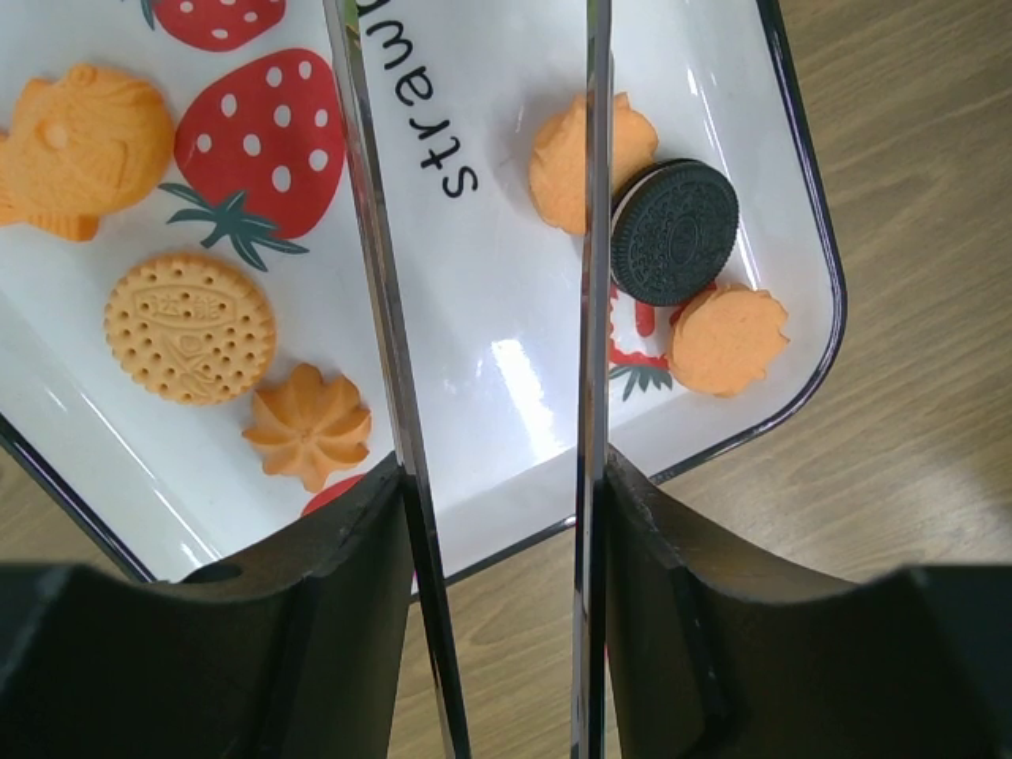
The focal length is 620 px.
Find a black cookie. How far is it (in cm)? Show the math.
Position in the image: (675, 209)
Edge pixels: (675, 162), (675, 304)
Size in the image = 304 - 162 = 142 px
Physical size ~ 4.5 cm
Distance = focal length * physical size / size in the image = 620 * 4.5 / 142 = 19.6 cm
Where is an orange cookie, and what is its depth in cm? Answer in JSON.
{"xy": [192, 332], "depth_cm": 18.7}
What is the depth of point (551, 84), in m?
0.187
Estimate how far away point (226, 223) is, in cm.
18.8
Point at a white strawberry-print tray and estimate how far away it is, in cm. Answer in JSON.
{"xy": [163, 478], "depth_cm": 21.4}
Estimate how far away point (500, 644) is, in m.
0.271
